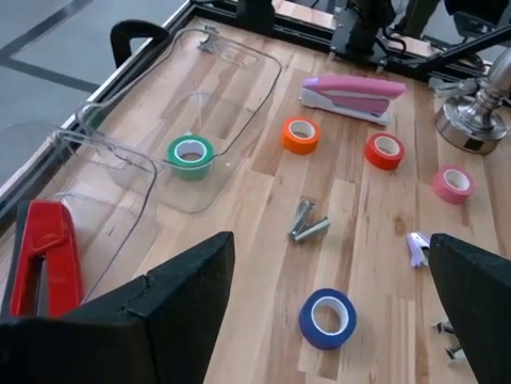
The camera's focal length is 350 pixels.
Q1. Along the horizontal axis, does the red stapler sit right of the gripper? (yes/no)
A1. no

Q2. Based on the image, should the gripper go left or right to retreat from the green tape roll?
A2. right

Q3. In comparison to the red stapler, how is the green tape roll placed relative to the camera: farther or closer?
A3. farther

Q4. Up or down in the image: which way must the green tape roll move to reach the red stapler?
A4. down

